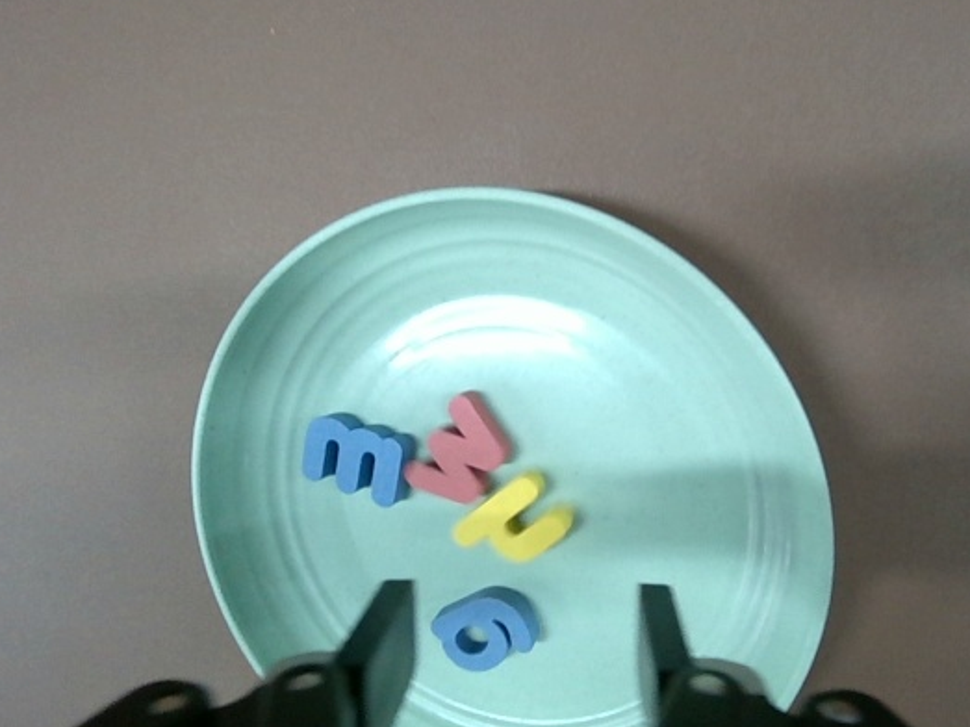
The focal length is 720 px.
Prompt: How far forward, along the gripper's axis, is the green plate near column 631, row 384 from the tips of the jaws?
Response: 0.056m.

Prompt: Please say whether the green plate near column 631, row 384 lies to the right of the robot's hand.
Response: Yes.

